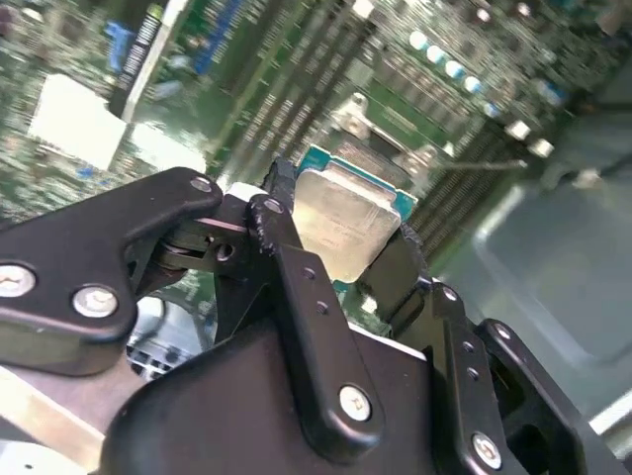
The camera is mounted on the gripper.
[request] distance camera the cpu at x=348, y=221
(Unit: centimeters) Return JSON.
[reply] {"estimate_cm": 14.2}
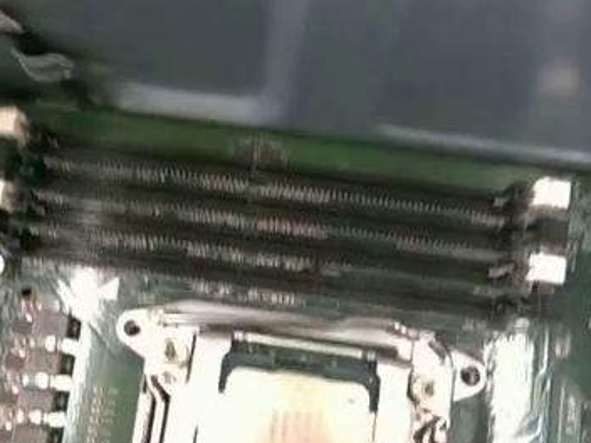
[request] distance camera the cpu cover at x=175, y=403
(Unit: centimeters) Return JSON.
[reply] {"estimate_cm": 17.2}
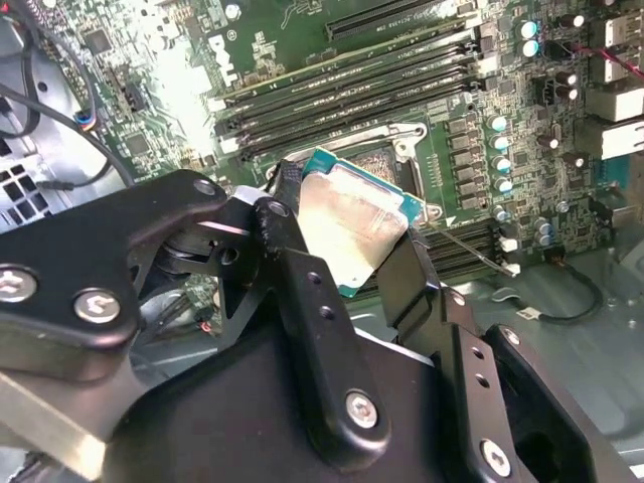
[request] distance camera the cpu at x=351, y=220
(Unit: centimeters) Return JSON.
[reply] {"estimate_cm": 14.2}
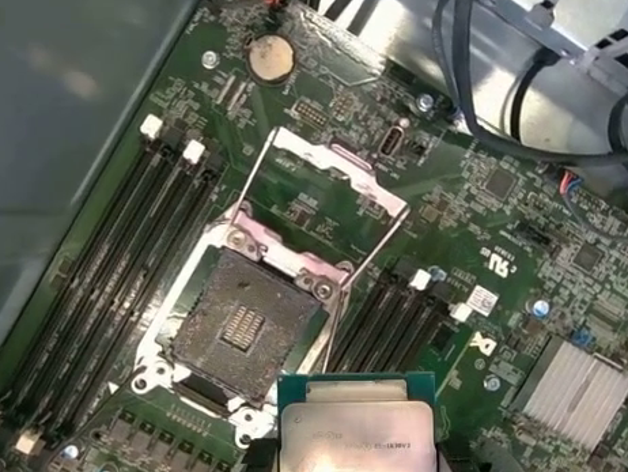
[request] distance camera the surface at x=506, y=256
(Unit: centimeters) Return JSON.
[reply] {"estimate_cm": 26.1}
